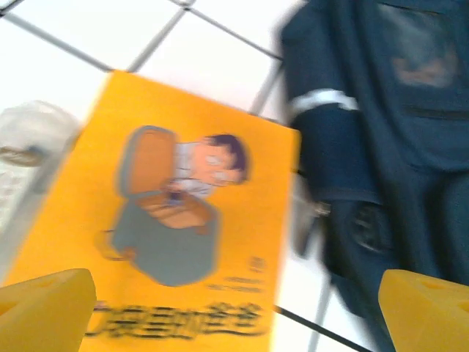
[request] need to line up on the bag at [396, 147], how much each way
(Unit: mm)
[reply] right 115 mm and up 0 mm
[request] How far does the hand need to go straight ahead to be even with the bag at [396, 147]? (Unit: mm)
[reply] 126 mm
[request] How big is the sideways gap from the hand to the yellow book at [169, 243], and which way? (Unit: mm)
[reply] left 39 mm
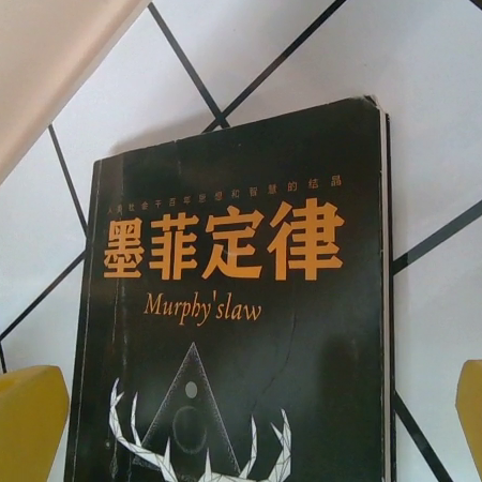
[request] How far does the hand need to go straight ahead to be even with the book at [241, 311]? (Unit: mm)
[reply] 57 mm
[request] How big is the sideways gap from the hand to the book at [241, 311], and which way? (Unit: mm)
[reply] left 6 mm
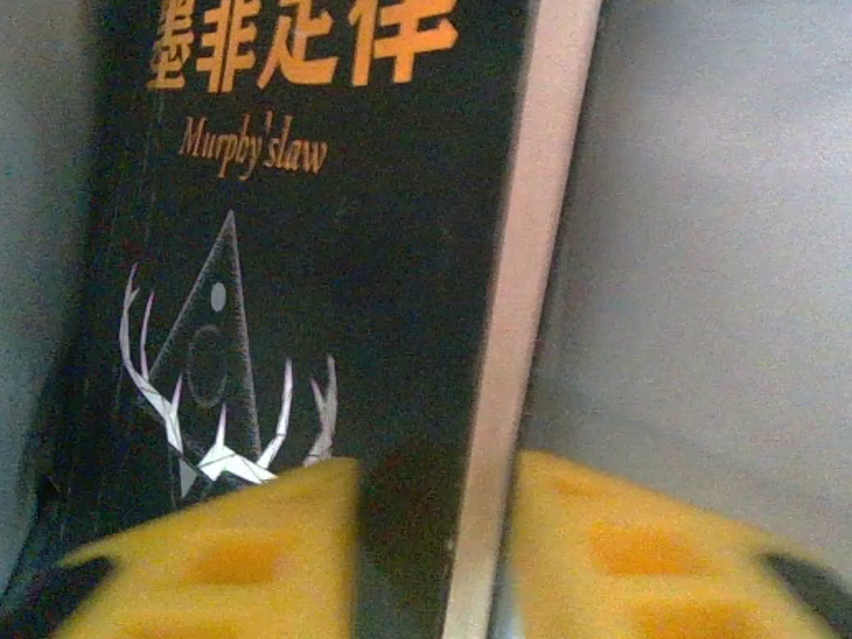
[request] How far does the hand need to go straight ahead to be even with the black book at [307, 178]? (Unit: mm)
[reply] 37 mm
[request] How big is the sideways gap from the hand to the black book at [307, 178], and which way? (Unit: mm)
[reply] left 21 mm
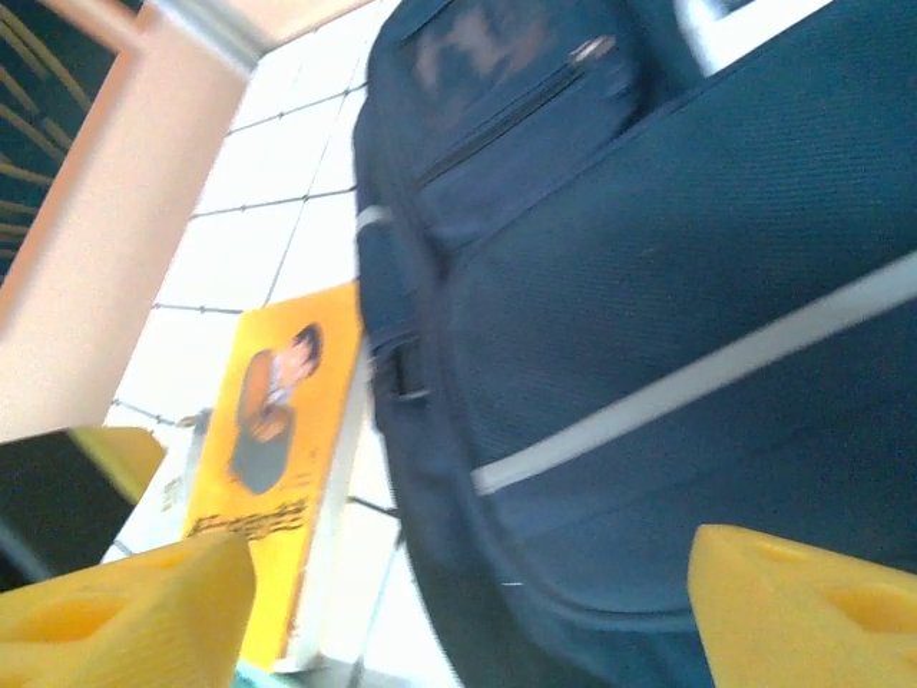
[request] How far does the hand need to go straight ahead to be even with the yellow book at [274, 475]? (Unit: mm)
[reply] 190 mm
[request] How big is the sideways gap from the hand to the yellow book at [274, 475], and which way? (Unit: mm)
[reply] left 108 mm
